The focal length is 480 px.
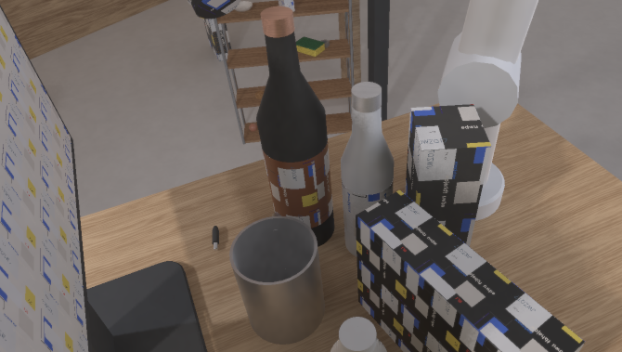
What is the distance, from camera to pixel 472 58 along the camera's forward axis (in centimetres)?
49.9

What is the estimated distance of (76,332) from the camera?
40.5 centimetres

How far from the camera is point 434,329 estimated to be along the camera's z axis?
1.392ft

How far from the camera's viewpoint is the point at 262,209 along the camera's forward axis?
692 mm

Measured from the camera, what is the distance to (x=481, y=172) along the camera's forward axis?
476 mm

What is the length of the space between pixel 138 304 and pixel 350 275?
252 mm

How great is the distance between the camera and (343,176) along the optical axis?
537mm

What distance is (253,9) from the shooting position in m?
2.02

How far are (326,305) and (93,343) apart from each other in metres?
0.24

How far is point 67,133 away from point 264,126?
0.29 meters

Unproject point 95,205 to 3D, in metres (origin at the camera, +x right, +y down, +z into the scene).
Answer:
(-0.919, 0.128, 2.132)

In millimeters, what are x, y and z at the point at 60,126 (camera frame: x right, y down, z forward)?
(-306, -60, 618)

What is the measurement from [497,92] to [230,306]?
0.39 metres

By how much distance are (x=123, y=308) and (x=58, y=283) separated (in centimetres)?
18.5

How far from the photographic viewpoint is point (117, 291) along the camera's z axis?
59.7 cm

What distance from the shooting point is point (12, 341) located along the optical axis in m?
0.29

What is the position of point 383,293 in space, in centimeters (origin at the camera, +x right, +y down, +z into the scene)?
(7.5, 11.9, 48.8)

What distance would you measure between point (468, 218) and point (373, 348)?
0.21 m
